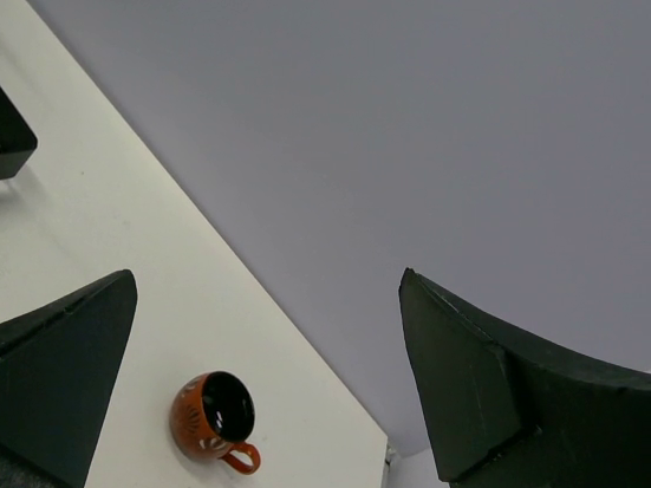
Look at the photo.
Q: Set the gripper width for the dark brown-orange cup: how wide is it? Roughly is fine. Tell me briefly.
A: About 0.08 metres, judging by the image.
Q: please estimate depth for the dark brown-orange cup
Roughly is fine. Tell me briefly.
A: Close to 0.51 metres.
